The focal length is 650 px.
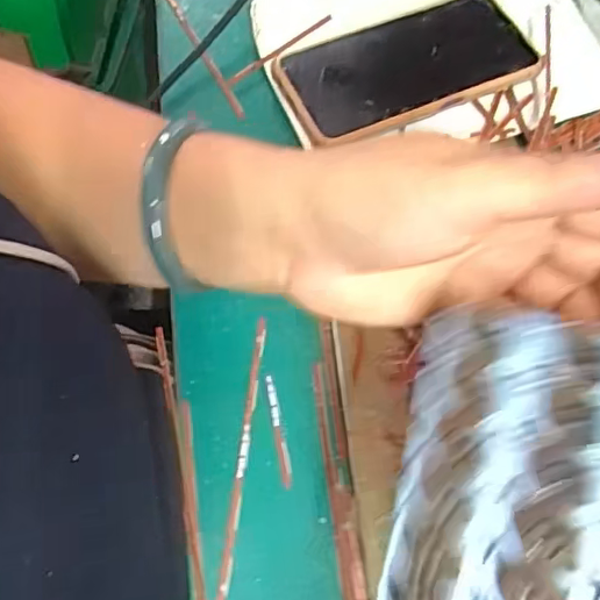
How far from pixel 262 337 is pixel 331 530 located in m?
0.106

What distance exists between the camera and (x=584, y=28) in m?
0.453

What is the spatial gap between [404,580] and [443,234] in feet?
0.370

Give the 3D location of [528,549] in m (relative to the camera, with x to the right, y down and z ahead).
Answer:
(0.067, 0.074, 0.202)

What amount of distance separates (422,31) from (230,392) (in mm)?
269

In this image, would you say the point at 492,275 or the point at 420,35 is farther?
the point at 420,35

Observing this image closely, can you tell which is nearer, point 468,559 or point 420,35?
point 468,559

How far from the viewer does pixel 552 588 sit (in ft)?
0.647

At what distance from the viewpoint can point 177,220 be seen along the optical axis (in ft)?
0.799

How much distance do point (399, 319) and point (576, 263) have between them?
0.064m

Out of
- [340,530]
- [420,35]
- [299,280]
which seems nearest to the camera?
[299,280]

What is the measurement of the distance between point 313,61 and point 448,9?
0.098 meters

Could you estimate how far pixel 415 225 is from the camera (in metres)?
0.206

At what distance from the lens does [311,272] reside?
0.766 feet

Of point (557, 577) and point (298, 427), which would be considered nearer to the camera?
point (557, 577)

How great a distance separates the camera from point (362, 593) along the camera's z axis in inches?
12.55

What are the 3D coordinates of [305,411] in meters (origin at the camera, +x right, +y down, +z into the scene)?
(0.002, 0.060, 0.352)

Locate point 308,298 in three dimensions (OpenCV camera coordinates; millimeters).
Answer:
(3, -1, 242)

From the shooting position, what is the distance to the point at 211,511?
32.5 cm

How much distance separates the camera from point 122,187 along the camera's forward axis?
25.6cm

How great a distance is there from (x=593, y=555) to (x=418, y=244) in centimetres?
10.3

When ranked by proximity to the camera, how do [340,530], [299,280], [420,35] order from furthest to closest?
[420,35], [340,530], [299,280]

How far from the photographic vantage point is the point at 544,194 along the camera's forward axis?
19.7 centimetres
